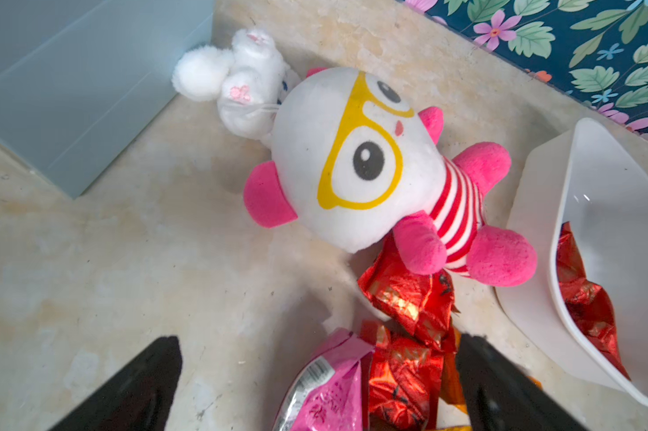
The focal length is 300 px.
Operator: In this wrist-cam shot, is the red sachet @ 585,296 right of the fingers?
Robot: yes
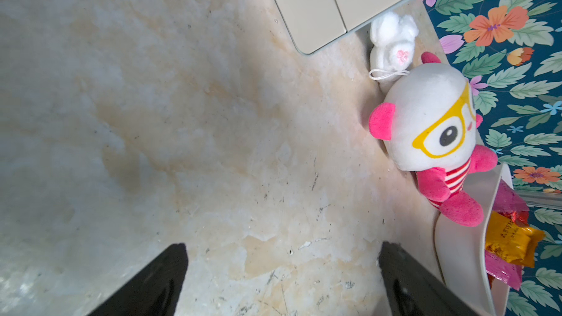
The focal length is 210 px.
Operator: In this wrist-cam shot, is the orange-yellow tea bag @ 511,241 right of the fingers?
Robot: yes
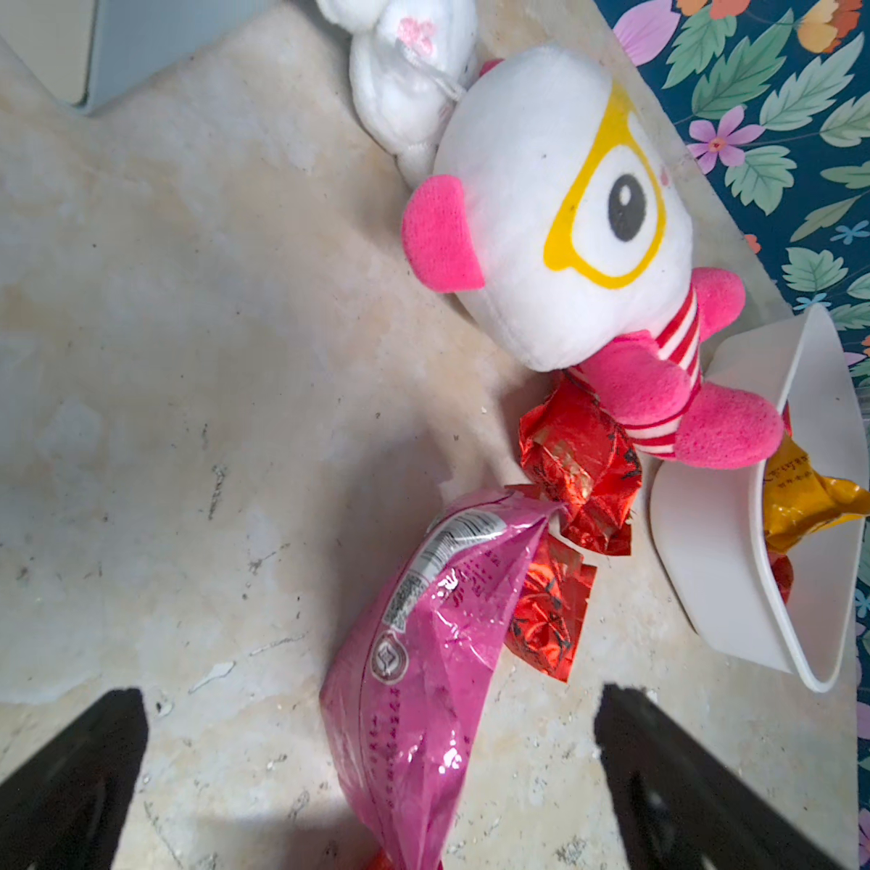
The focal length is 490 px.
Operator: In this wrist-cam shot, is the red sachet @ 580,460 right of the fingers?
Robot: yes
